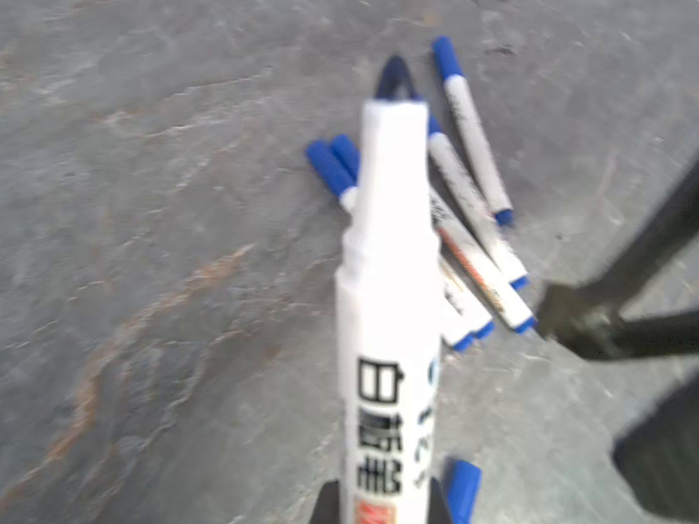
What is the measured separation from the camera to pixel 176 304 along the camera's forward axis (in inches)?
8.43

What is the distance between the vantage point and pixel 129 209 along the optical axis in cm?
22.7

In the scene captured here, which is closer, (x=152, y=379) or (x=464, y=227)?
(x=152, y=379)

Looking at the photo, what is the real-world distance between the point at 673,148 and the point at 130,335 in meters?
0.398

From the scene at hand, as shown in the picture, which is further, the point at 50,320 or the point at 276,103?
the point at 276,103

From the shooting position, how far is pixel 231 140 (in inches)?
9.95

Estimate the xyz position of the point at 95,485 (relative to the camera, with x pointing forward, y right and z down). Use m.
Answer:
(0.182, -0.105, 0.087)

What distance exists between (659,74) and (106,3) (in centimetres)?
42.7

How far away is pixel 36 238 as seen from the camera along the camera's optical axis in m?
0.213

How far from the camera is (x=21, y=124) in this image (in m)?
0.233

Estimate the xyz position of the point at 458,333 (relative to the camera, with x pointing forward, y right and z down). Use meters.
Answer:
(0.222, 0.058, 0.035)

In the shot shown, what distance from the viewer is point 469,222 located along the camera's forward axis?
0.259 metres

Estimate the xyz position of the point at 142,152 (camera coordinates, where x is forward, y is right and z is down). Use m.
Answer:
(0.240, -0.113, -0.056)

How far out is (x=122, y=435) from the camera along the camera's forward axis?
0.190 meters

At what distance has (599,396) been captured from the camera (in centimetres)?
23.8

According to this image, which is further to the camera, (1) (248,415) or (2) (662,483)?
(1) (248,415)

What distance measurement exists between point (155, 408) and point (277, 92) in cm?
18.3

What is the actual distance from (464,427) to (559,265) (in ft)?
0.390

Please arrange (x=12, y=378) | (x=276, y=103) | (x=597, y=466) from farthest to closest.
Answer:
(x=276, y=103), (x=597, y=466), (x=12, y=378)

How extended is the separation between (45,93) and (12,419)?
160 millimetres

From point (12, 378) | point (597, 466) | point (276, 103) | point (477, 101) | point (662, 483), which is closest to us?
point (662, 483)

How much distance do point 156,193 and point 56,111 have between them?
0.070 m

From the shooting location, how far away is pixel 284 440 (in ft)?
0.659
